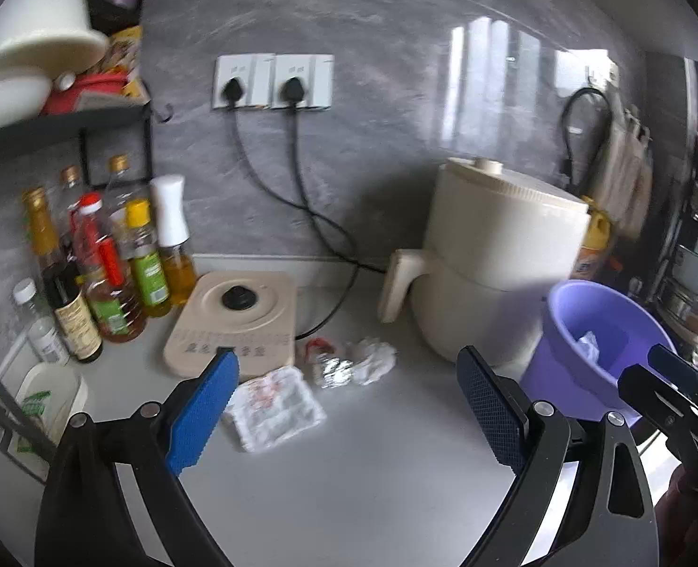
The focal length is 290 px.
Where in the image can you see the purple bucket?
(591, 346)

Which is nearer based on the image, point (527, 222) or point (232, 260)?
point (527, 222)

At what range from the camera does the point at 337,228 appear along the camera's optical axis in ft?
1.580

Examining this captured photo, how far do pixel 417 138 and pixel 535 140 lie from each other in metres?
0.257

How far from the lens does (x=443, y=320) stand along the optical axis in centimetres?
36.8

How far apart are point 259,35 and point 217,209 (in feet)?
0.957

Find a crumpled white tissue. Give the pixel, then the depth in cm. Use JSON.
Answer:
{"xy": [374, 357], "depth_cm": 35.4}

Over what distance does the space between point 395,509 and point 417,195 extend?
1.477 ft

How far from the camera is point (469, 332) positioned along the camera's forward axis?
343mm

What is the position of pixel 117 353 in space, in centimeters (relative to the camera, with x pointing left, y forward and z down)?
(33.3, 31.1, 10.6)

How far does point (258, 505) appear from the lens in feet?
0.653

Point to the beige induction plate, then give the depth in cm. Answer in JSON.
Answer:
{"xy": [237, 323], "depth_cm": 37.3}

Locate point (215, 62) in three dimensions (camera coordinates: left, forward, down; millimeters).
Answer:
(198, 305, -326)

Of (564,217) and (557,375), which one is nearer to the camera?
(557,375)

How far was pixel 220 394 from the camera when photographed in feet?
0.308

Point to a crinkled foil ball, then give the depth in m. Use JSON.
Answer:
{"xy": [334, 371], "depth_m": 0.317}

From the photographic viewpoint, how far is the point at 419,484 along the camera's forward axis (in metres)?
0.233

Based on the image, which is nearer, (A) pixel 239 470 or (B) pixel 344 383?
(A) pixel 239 470

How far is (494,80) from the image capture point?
1.189 feet

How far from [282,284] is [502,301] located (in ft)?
1.077

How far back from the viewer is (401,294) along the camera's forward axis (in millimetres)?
392
